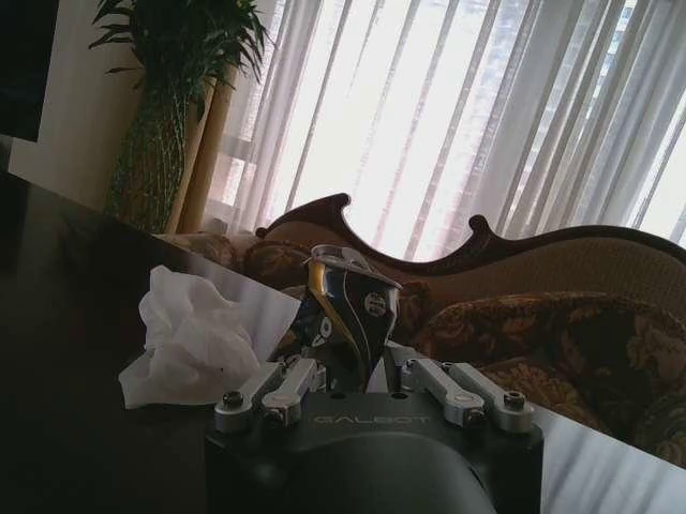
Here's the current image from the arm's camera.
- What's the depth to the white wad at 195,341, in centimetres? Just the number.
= 24.5
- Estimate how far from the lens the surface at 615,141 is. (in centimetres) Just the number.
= 190.6
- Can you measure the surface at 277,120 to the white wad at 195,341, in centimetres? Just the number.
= 244.7
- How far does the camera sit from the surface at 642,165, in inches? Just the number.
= 73.8
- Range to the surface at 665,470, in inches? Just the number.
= 13.3
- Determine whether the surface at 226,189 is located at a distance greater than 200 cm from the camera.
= Yes
